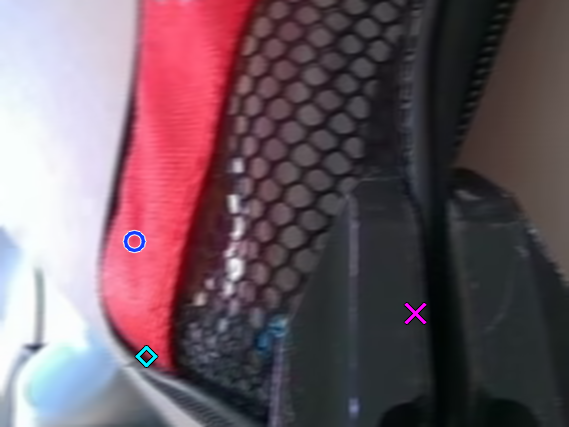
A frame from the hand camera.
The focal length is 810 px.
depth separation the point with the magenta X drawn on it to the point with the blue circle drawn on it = 65 mm
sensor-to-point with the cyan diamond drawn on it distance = 148 mm
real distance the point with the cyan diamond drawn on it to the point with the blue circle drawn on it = 21 mm
